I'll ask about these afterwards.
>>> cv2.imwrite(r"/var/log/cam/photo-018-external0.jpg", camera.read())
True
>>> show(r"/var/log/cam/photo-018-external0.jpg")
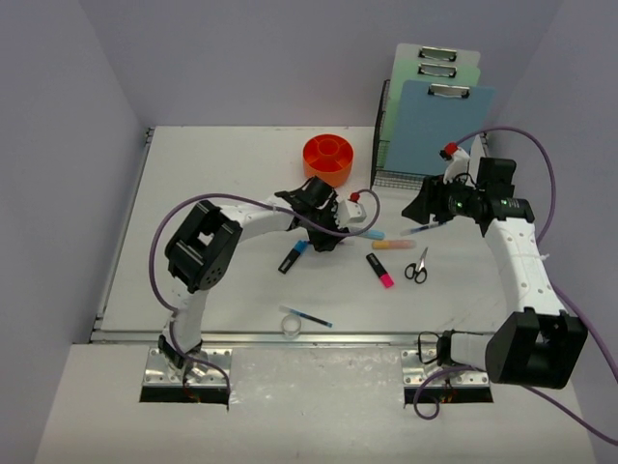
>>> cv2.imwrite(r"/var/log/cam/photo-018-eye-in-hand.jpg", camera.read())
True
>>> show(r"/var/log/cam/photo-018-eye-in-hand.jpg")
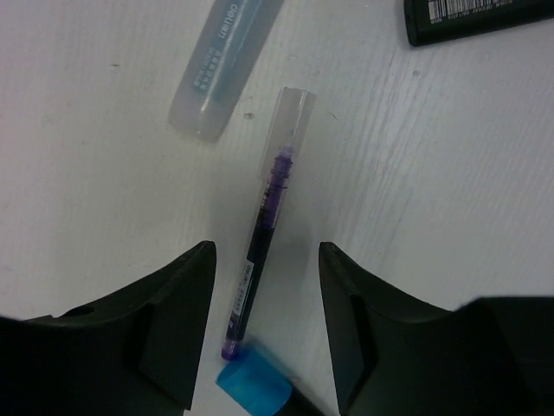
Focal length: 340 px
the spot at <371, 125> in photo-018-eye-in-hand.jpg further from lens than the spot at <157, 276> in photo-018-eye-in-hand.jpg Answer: Yes.
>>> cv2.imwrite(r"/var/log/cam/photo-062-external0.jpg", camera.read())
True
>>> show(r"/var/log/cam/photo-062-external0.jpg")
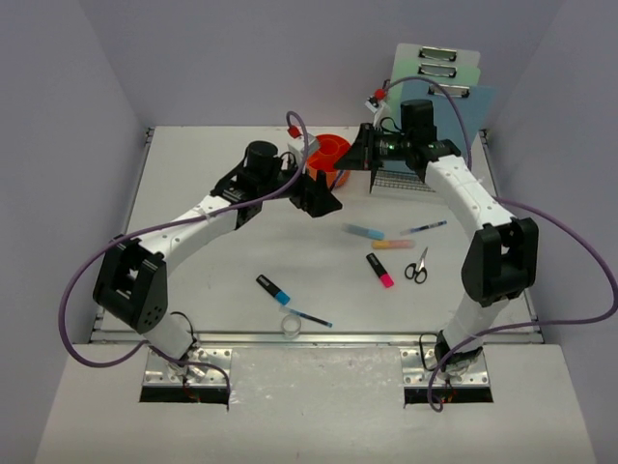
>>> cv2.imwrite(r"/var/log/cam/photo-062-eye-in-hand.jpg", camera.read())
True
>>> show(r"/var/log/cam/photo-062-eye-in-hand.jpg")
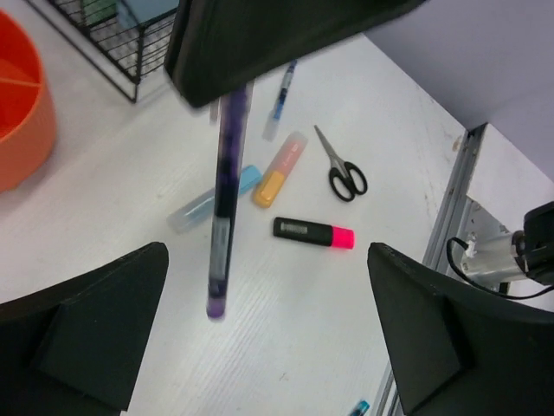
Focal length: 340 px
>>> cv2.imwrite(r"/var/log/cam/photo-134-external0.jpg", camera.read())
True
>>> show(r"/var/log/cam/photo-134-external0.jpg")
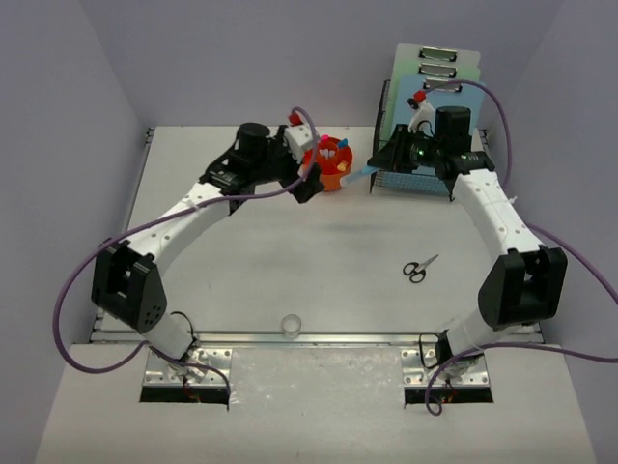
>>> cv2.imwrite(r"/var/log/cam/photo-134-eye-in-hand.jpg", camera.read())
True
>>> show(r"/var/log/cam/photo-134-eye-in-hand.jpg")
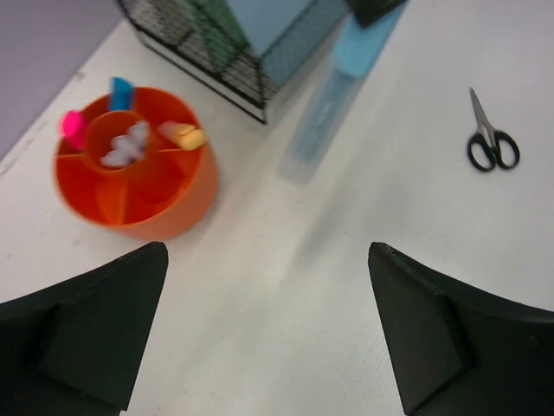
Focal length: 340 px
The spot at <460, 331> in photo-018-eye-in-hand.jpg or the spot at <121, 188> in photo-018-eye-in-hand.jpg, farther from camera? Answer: The spot at <121, 188> in photo-018-eye-in-hand.jpg.
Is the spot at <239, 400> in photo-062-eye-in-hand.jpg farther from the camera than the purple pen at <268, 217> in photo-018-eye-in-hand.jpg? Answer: Yes.
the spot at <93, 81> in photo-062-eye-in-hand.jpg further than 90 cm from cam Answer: No.
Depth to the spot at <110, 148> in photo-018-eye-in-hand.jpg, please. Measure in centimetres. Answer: 15.8 cm.
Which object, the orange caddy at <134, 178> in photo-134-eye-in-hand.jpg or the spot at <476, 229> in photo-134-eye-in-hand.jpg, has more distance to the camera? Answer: The spot at <476, 229> in photo-134-eye-in-hand.jpg.
